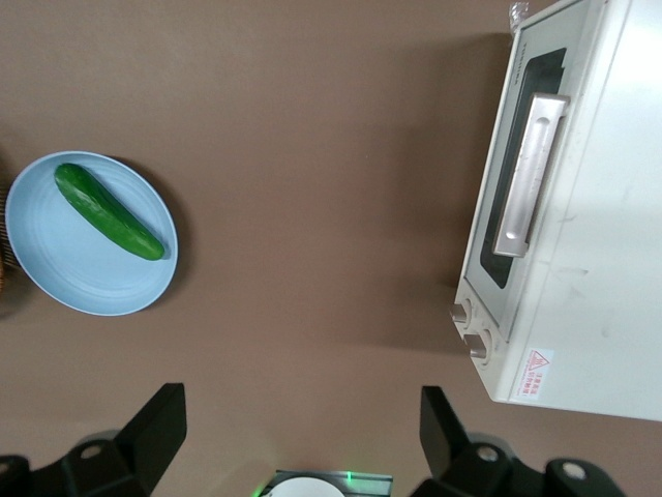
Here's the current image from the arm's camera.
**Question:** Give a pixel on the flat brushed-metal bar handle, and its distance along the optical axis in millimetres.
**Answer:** (529,174), 321 millimeters

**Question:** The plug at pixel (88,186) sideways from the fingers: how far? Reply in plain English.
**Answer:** I don't see the plug anywhere in the frame.

